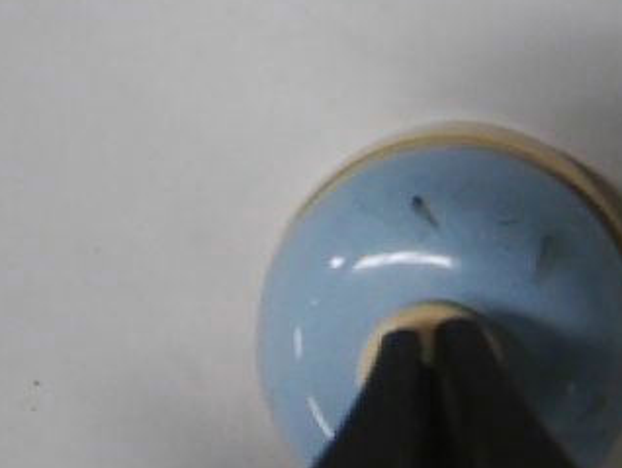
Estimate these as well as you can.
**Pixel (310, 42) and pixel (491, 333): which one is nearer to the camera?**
pixel (491, 333)

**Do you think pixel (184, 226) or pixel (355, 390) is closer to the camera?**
pixel (355, 390)

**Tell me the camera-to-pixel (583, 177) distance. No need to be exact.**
about 16 cm

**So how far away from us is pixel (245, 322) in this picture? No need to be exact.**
about 18 cm

